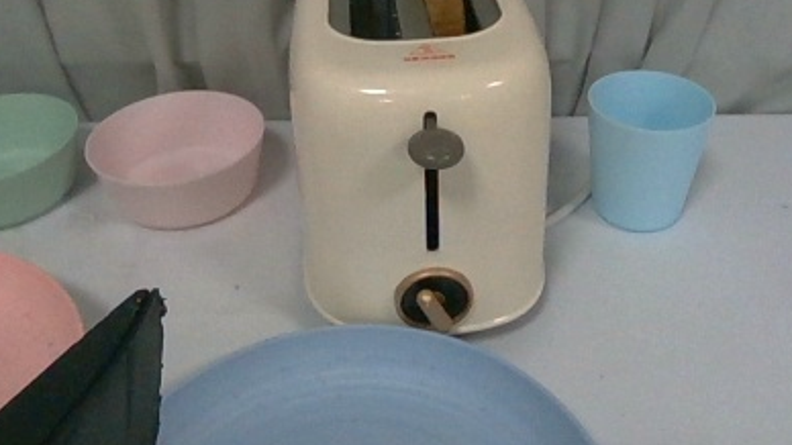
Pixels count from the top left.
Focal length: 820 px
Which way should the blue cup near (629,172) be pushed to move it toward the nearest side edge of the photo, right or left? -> right
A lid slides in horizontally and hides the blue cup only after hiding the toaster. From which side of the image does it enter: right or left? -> left
